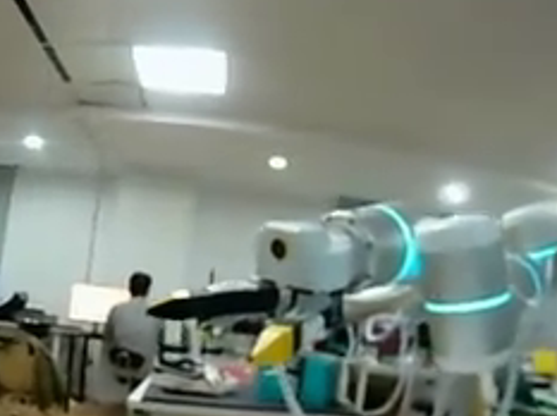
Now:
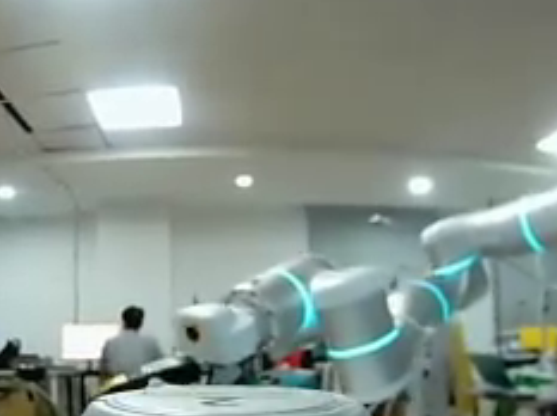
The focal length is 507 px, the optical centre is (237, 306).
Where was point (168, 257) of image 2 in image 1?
[189, 230]
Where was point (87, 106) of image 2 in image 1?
[130, 61]
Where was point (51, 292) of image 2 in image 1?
[65, 251]
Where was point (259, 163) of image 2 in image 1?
[295, 147]
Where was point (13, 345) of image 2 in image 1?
[19, 298]
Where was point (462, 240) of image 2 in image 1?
[551, 226]
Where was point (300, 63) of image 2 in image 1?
[355, 45]
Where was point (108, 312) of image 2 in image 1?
[120, 276]
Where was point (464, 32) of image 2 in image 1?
[527, 38]
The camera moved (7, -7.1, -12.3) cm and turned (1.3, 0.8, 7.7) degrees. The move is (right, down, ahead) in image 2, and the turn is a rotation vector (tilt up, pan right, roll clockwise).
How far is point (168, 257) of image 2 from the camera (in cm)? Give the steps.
Same point in image 1: (189, 230)
Lens distortion: small
With the camera's turn undone = (189, 230) rotated by (-1.3, -0.8, -7.7) degrees = (173, 249)
Parallax in y = 249 − 257 = -8 px, too small to triangulate
Depth by eye ≈ 508.7 cm
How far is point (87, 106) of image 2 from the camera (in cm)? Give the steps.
Same point in image 1: (130, 61)
Lens distortion: too large to triangulate
Depth by eye ≈ 319.6 cm
